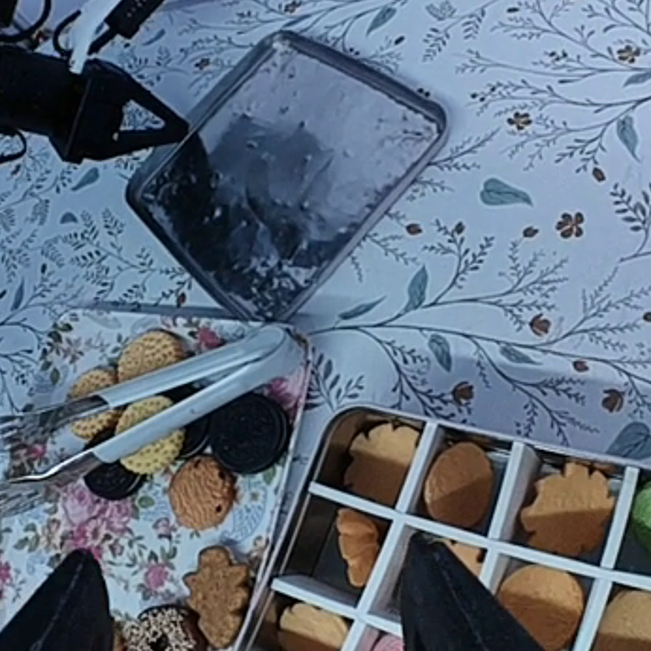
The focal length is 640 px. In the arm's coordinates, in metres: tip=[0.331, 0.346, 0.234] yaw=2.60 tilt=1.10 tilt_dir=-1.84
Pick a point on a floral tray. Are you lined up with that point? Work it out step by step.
Floral tray: pixel (145, 552)
Where the gripper would land if lowered straight down: (478, 590)
Gap right in the image ≈ -0.185 m
Gap up in the image ≈ 0.036 m
Image right, in the arm's axes = (cos(yaw), sin(yaw)) = (cos(2.60), sin(2.60)) = (-0.857, 0.516)
Image up, in the arm's axes = (-sin(yaw), cos(yaw)) = (-0.516, -0.857)
Move = gap right * image right + gap up * image up = -0.185 * (-0.857, 0.516) + 0.036 * (-0.516, -0.857) = (0.140, -0.126) m
Goal = tip + move = (0.331, 0.346) + (0.140, -0.126) = (0.471, 0.220) m
Length of the move = sqrt(0.140^2 + (-0.126)^2) = 0.188 m
Lined up (within 0.02 m)? 0.188 >= 0.02, so no
